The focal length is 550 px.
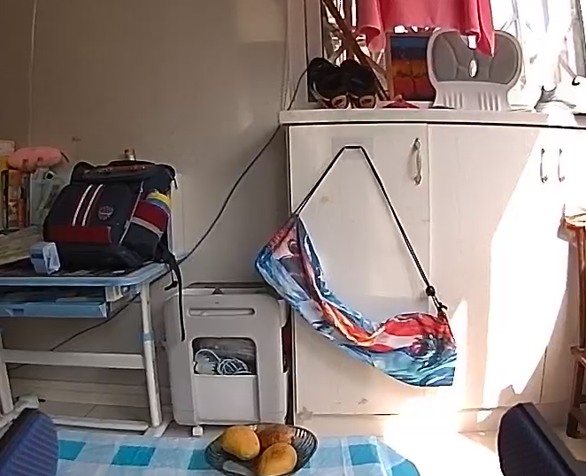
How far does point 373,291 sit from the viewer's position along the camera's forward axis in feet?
5.066

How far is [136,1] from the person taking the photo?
1732 mm

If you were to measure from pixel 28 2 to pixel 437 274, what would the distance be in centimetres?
173.4

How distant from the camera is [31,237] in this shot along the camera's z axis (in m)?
1.560

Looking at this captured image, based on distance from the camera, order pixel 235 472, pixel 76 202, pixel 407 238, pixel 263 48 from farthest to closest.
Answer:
pixel 263 48 > pixel 407 238 > pixel 76 202 > pixel 235 472

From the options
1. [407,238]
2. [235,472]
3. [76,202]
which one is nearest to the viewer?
[235,472]

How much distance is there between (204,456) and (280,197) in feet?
3.817

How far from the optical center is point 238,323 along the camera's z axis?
5.176 feet

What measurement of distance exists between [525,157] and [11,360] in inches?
69.17

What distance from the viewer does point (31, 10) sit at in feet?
5.709

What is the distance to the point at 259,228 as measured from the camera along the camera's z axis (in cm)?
179.4

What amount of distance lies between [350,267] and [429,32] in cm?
97.2

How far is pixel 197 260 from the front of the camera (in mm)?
1817

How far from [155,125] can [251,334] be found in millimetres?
778

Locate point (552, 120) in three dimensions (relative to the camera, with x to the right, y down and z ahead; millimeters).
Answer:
(777, -356, 1473)

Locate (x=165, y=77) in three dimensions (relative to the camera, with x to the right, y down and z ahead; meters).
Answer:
(-0.427, -0.548, 1.759)

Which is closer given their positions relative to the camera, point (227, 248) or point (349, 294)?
point (349, 294)

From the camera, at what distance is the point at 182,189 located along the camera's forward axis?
1797mm

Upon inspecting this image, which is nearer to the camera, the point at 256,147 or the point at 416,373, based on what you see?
the point at 416,373

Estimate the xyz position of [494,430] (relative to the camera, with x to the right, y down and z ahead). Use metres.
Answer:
(0.648, 0.608, 1.579)

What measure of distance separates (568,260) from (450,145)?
1.680 feet

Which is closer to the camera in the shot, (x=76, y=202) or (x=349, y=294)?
(x=76, y=202)

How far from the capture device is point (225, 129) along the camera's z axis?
177.0 centimetres
